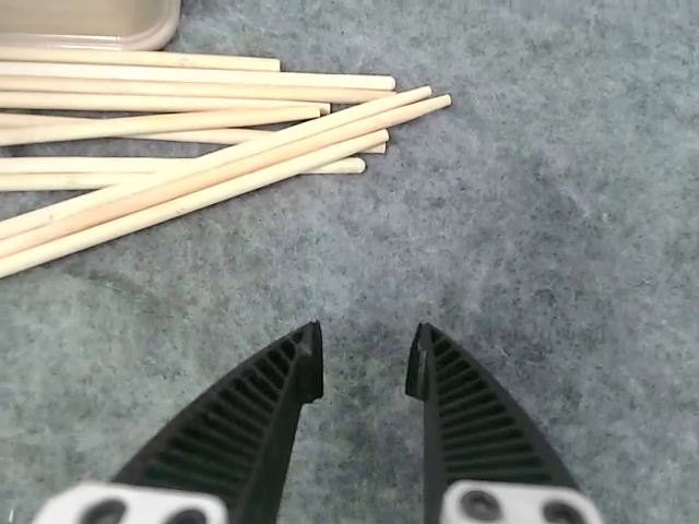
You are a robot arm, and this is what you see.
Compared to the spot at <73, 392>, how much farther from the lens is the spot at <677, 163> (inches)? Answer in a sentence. Seen from the camera, the spot at <677, 163> lies further off than the spot at <73, 392> by about 1.8 inches.
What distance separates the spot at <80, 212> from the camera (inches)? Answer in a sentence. The distance between the lens and the spot at <80, 212> is 6.1 inches.
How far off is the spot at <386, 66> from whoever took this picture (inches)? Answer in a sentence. The distance between the camera and the spot at <386, 66> comes out to 7.5 inches.
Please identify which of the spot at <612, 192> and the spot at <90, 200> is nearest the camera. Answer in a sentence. Checking the spot at <612, 192> against the spot at <90, 200>, the one with less depth is the spot at <90, 200>.
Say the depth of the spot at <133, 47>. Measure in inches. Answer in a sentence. The distance between the camera and the spot at <133, 47> comes out to 7.0 inches.
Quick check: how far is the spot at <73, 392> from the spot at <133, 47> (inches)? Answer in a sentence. Between the spot at <73, 392> and the spot at <133, 47>, the distance is 4.7 inches.
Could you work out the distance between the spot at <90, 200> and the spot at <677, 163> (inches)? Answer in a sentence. The distance from the spot at <90, 200> to the spot at <677, 163> is 8.3 inches.
